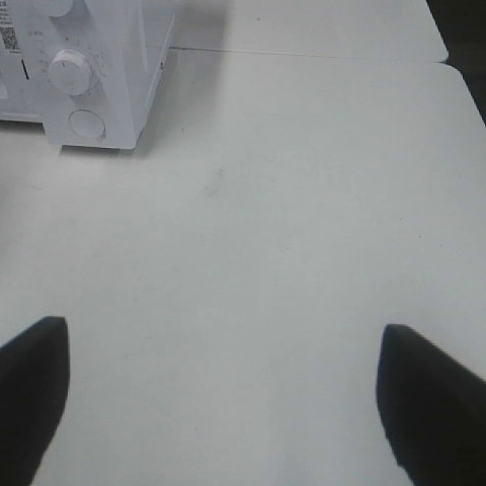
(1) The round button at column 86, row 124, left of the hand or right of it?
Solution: Left.
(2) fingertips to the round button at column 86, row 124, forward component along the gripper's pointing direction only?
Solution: 41.1 cm more.
